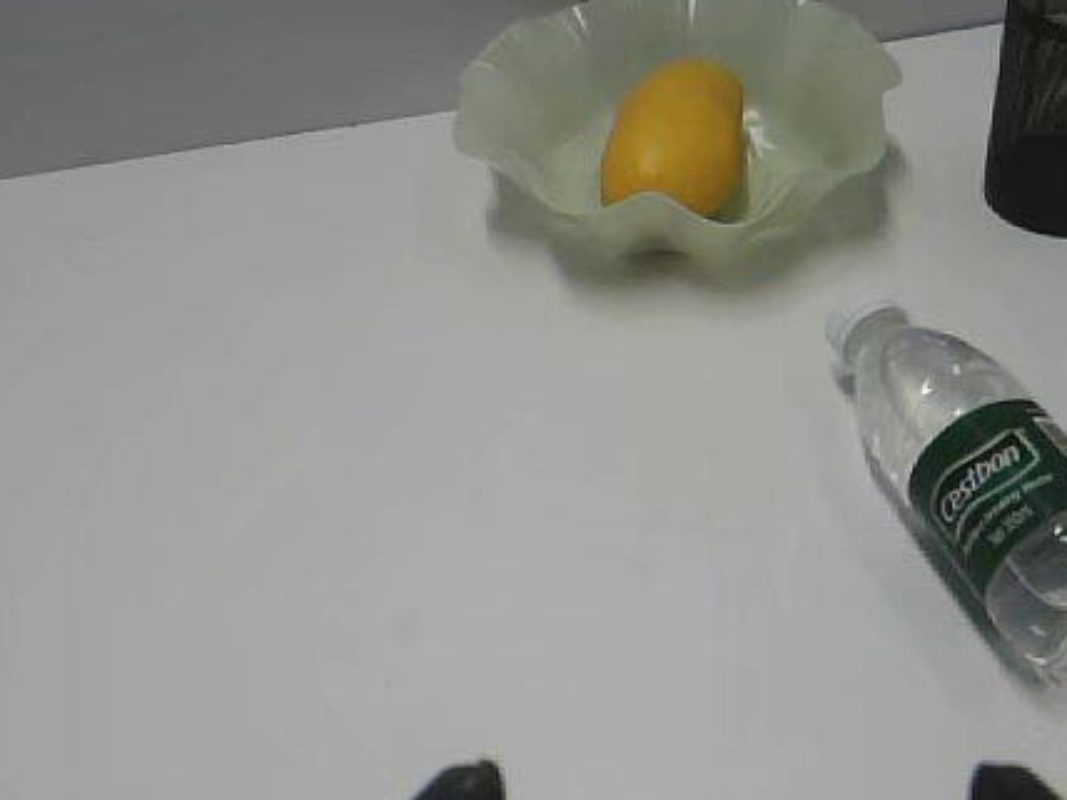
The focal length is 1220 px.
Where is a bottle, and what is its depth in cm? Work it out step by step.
Pixel: (1065, 566)
Opposite edges: (921, 524), (1052, 424)
Size in pixels = √((1052 - 921)² + (524 - 424)²) = 165 px
Real size ≈ 5.6 cm
Distance from the camera = focal length × real size / size in pixels = 1220 × 5.6 / 165 = 41.4 cm
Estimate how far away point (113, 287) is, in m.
0.593
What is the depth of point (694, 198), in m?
0.565
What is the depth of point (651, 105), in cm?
58.1
